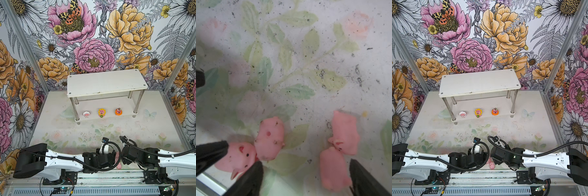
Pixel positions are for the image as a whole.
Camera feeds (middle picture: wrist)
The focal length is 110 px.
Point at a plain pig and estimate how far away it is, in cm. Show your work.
Position in the image: (333, 169)
Endpoints: (320, 173), (346, 165)
Apparent size = √((346 − 320)² + (173 − 165)²) = 27 px
True size ≈ 3.2 cm
Depth = focal length × true size ÷ apparent size = 110 × 3.2 ÷ 27 = 13.0 cm
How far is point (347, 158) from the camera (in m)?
0.146
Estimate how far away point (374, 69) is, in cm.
16.2
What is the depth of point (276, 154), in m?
0.122
